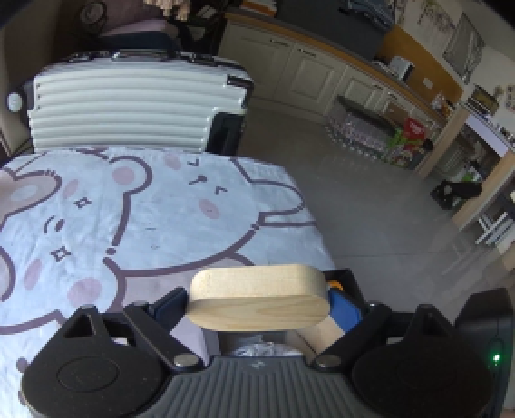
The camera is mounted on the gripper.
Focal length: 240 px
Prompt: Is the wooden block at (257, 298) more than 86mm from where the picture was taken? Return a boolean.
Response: True

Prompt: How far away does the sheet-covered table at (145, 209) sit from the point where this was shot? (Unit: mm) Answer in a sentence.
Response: The camera is 353mm from the sheet-covered table at (145, 209).

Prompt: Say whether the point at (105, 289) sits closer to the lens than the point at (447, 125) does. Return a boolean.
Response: True

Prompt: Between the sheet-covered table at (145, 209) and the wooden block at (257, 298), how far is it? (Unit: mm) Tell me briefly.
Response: Estimated: 298mm.

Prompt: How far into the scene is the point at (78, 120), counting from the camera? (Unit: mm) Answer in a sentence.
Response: That's 336mm.

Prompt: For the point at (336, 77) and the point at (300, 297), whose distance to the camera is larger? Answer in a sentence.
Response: My answer is the point at (336, 77).

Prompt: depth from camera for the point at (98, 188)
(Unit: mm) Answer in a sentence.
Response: I'd say 346mm.

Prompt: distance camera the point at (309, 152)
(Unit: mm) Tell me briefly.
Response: Looks like 1067mm.

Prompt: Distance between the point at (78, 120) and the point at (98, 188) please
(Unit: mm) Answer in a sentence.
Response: That's roughly 167mm.

